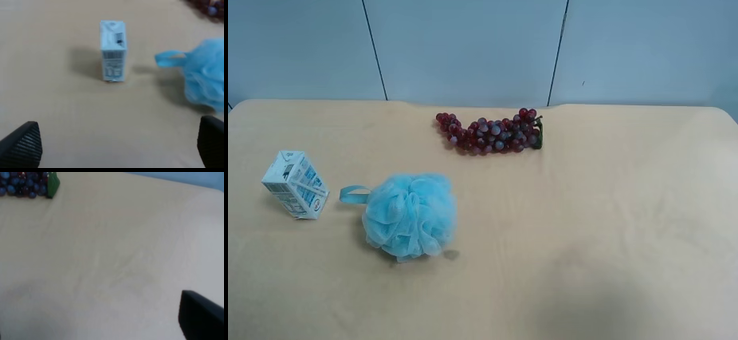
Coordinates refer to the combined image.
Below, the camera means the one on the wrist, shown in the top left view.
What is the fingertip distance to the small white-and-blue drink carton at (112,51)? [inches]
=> 9.1
